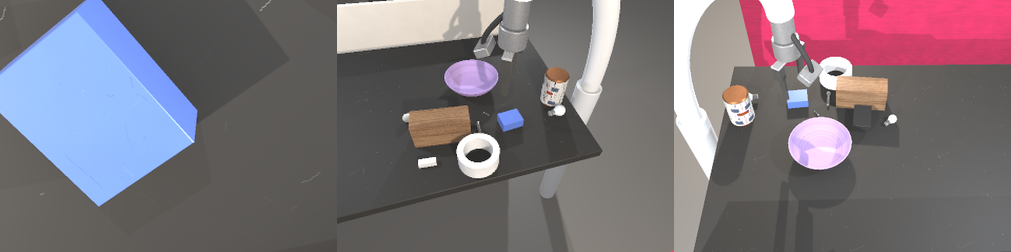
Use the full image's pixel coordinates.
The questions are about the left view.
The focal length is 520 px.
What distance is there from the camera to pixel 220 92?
0.221 metres

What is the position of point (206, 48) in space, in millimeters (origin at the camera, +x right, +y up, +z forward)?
(16, 32, 212)

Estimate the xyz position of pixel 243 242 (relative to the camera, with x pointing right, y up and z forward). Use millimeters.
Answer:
(37, -58, 257)

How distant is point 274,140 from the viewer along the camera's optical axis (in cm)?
22.9

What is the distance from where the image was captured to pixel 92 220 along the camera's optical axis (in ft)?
0.847

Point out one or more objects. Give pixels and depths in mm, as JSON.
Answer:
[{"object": "block", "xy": [94, 102], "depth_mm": 196}]

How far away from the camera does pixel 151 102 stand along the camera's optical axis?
19.4 centimetres

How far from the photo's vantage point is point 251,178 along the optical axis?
9.41 inches

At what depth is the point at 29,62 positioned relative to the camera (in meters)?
0.191

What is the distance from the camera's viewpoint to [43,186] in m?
0.252

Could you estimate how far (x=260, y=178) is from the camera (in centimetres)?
23.9
